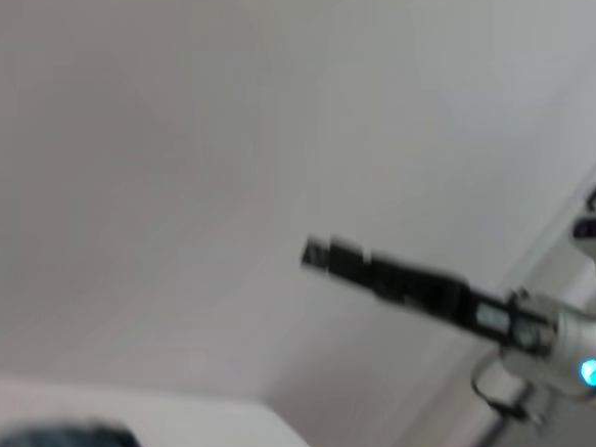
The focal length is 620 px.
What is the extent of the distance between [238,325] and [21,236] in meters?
0.25

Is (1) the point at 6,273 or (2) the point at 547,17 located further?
(2) the point at 547,17

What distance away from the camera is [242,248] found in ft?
1.83

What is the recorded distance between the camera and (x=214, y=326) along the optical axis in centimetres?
58.3

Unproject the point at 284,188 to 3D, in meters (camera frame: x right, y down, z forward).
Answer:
(-0.012, -0.031, 0.561)

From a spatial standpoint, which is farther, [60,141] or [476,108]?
[476,108]

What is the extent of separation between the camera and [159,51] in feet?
1.37

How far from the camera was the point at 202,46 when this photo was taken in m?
0.44

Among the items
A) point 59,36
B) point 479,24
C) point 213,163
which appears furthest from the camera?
point 479,24

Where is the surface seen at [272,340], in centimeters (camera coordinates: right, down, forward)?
(-2.7, 12.4, 65.8)

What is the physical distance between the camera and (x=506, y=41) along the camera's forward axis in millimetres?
701

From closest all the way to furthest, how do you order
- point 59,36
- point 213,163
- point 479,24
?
point 59,36, point 213,163, point 479,24

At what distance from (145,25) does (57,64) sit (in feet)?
0.20

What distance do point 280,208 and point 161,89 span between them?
17.6cm

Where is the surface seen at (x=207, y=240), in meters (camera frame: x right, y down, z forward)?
(-0.076, 0.015, 0.522)

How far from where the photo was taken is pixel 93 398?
504 mm

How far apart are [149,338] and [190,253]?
84mm

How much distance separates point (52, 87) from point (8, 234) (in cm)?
9.8

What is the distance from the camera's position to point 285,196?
0.57 meters

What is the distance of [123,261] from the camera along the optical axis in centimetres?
47.1

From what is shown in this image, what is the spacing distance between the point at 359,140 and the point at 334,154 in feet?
0.11

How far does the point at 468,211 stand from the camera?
2.704 ft

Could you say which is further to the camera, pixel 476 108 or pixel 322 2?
pixel 476 108
